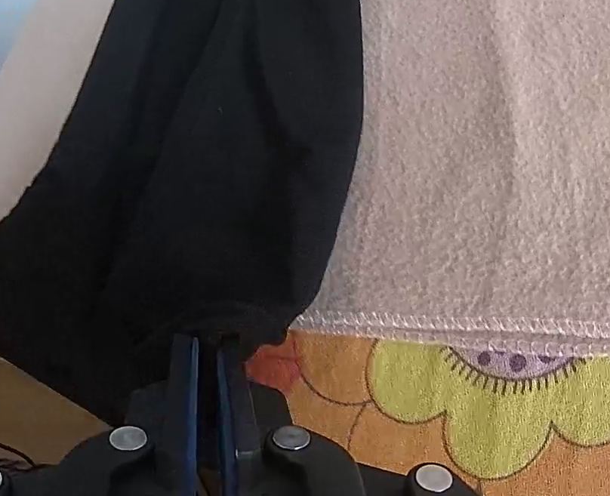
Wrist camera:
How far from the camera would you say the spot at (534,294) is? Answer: 12.5 cm.
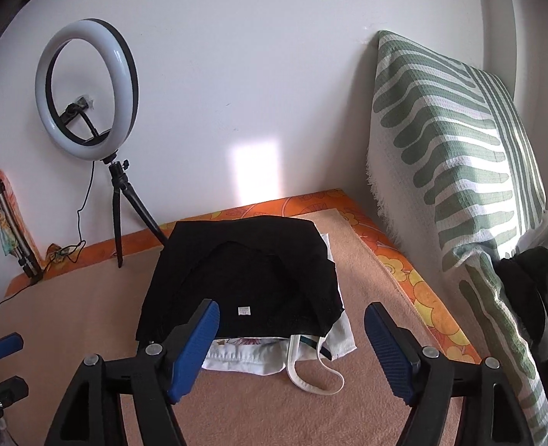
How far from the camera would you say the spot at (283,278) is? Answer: 29.3 cm.
